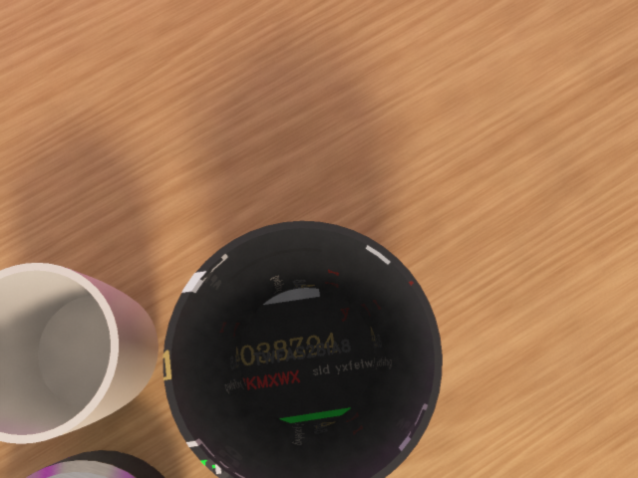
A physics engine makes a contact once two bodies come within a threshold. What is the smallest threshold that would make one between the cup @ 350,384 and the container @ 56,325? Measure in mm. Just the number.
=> 25
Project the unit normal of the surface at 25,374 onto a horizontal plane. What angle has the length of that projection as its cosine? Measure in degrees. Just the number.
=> 5
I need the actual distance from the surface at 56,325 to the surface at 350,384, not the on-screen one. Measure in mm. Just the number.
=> 147
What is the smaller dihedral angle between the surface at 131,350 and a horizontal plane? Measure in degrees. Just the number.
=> 89
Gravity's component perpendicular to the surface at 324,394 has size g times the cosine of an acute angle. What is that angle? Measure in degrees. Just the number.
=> 0
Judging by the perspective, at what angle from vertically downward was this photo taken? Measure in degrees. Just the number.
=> 11
